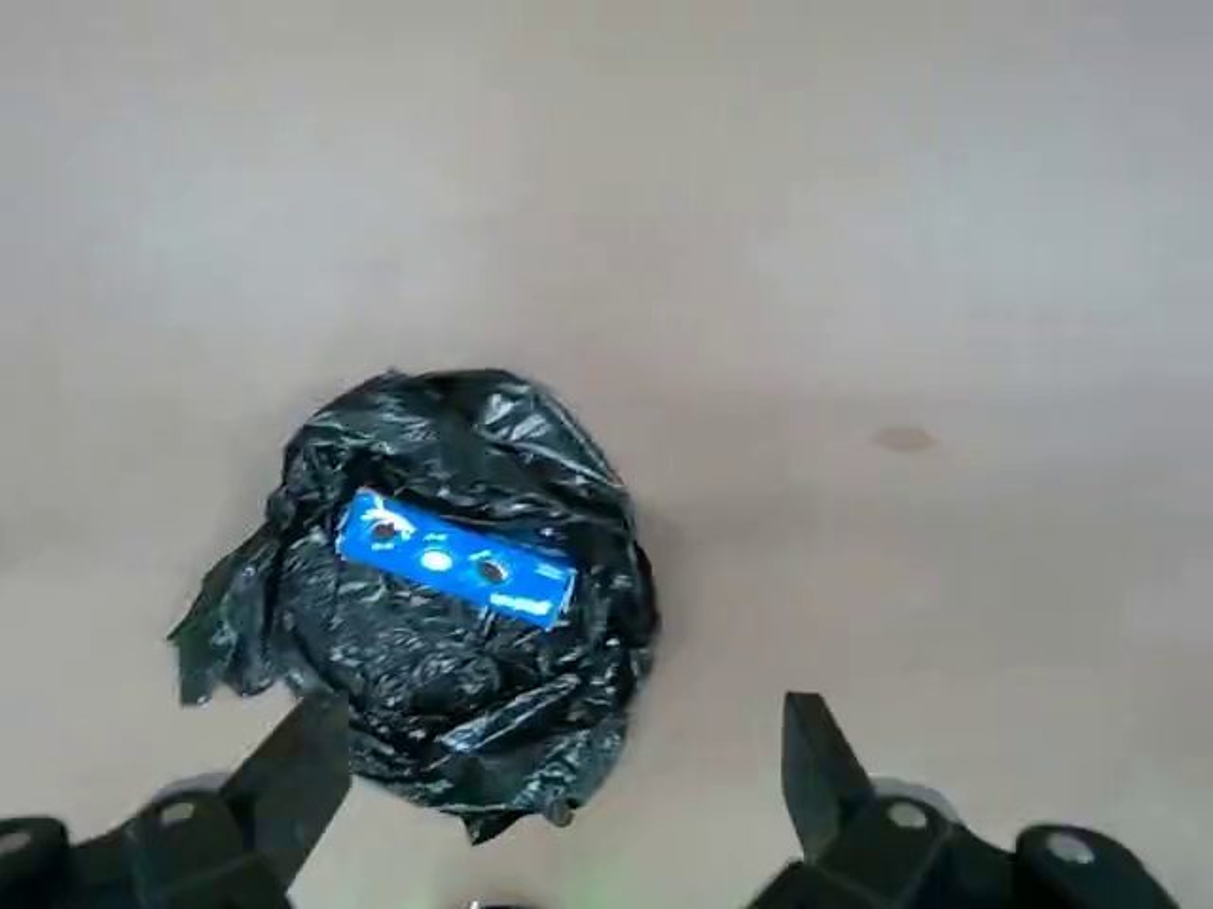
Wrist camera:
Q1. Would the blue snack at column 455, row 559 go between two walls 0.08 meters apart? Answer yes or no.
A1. yes

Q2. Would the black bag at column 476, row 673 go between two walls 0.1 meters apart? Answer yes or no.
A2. no

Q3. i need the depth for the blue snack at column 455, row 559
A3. about 56.0 centimeters

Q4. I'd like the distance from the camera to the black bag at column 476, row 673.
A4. about 63.9 centimeters

